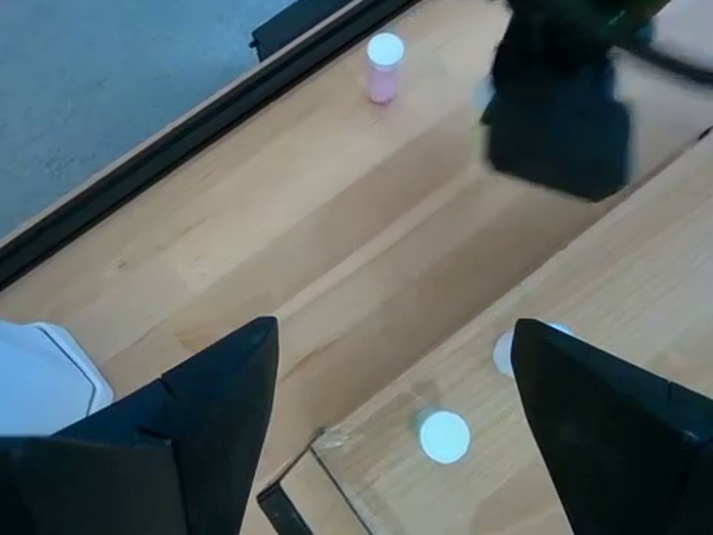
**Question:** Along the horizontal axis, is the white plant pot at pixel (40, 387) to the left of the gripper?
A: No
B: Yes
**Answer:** B

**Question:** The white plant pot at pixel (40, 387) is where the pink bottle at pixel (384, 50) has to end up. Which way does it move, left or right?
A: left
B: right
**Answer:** A

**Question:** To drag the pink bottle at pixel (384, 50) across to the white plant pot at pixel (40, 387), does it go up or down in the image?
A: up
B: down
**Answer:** B

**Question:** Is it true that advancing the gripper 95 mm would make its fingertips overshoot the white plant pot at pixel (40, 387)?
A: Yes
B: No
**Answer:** B

